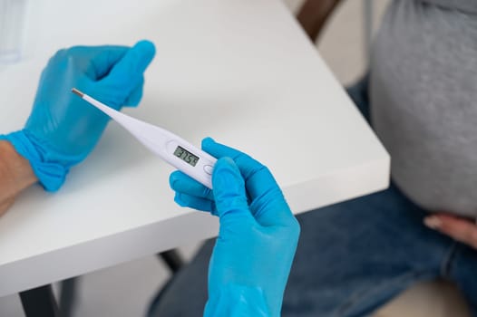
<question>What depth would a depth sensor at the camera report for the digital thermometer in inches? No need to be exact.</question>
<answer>25</answer>
